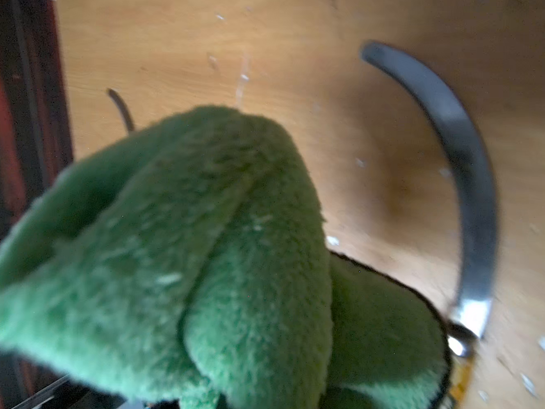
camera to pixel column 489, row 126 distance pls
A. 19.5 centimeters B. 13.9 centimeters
B. 13.9 centimeters
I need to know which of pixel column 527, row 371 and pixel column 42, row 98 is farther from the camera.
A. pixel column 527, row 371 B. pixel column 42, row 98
B. pixel column 42, row 98
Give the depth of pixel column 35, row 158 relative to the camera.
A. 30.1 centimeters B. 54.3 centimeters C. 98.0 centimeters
B. 54.3 centimeters
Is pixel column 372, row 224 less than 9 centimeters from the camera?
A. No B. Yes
A. No
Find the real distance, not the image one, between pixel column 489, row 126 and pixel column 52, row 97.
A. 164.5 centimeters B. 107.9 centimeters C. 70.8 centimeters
C. 70.8 centimeters
